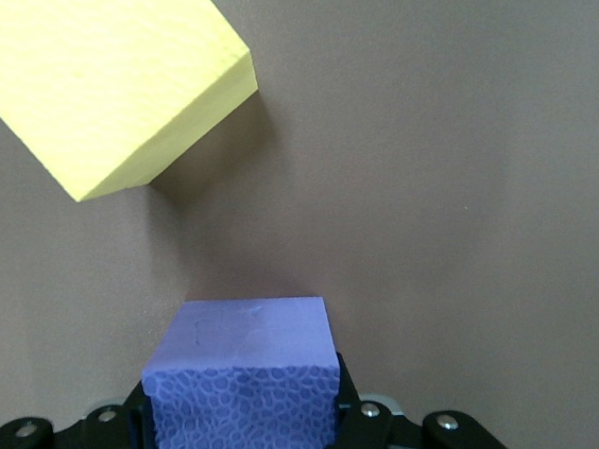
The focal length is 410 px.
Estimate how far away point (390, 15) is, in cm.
15.9
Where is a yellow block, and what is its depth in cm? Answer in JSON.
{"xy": [109, 65], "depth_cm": 10.1}
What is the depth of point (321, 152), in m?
0.169
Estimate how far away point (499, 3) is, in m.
0.158
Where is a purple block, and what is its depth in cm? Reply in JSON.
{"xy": [242, 374], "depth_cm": 12.0}
